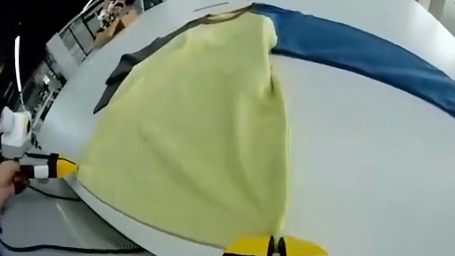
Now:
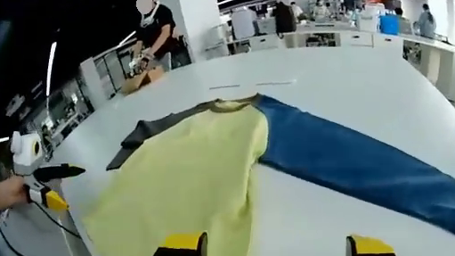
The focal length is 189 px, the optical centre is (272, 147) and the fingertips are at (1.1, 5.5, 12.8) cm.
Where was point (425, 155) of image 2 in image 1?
[430, 60]
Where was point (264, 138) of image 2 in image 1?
[272, 34]
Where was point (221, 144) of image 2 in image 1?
[225, 44]
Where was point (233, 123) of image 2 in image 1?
[234, 28]
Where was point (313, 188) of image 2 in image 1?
[335, 71]
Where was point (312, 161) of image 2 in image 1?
[328, 49]
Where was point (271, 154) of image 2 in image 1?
[284, 45]
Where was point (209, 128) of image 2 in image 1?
[207, 37]
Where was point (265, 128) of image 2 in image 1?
[272, 27]
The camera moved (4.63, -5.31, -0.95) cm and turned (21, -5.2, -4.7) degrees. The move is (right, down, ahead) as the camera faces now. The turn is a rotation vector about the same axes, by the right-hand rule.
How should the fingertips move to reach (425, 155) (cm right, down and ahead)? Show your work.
Same point in image 1: (430, 60)
Lens distortion: too large to triangulate
Depth ≈ 21.4 cm
Right of the camera ≈ 22.7 cm
Down from the camera ≈ 1.2 cm
Offset = (right, down, depth) - fingertips = (22.7, 1.2, 21.4) - (1.1, 5.5, 12.8) = (21.6, -4.3, 8.6) cm
Between the fingers? no
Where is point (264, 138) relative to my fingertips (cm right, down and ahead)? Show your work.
Same point in image 1: (272, 34)
Lens distortion: significant, but it mostly cancels in the depth
Without the rotation = (272, 34) rotated by (-21, 5.2, 4.7) degrees = (294, 115)
Disparity in x = 294 - 264 = 30 px
Pixels from centre = 294 - 272 = 22 px
Depth = (focal length · move right - pixels from centre · move ahead) / disparity = (189 · 4.63 - 22 · (-0.95)) / 30 = (875.07 - (-20.9)) / 30 = 895.97 / 30 = 29.9 cm
Right of the camera = (x - centre x) · depth / focal length = (264 - 272) · 29.9 / 189 = -1.3 cm
Down from the camera = (y - centre y) · depth / focal length = (138 - 147) · 29.9 / 189 = -1.4 cm
Offset = (right, down, depth) - fingertips = (-1.3, -1.4, 29.9) - (1.1, 5.5, 12.8) = (-2.4, -6.9, 17.1) cm
Between the fingers? no
